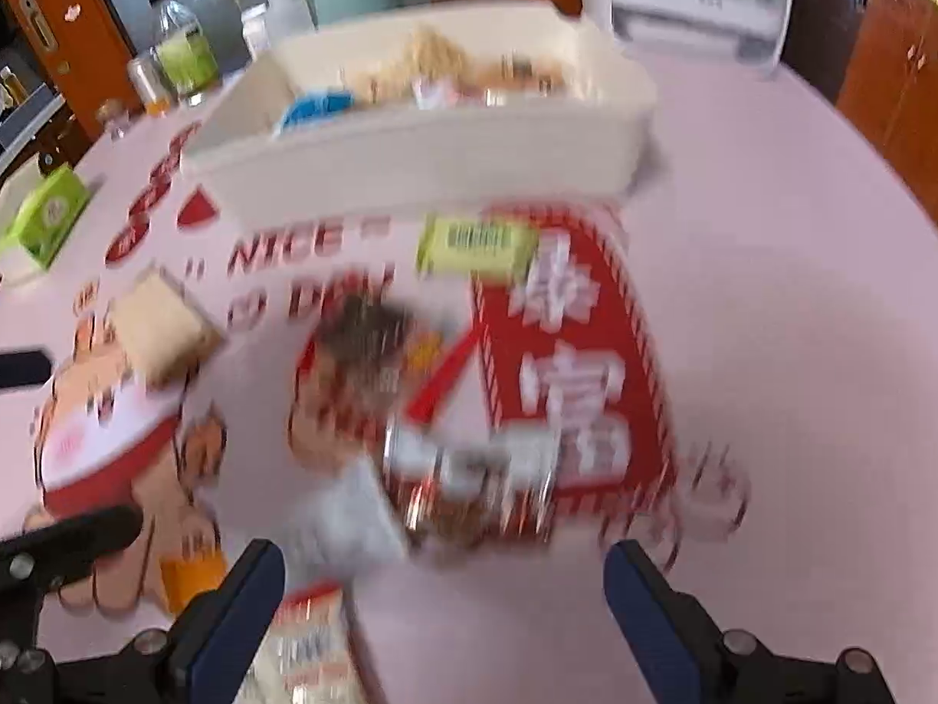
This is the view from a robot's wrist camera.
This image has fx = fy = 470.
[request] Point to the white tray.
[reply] [428, 158]
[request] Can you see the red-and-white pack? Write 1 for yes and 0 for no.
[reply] 1
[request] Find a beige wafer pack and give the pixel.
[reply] [163, 327]
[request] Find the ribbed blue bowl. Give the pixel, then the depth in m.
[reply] There isn't a ribbed blue bowl in this view.
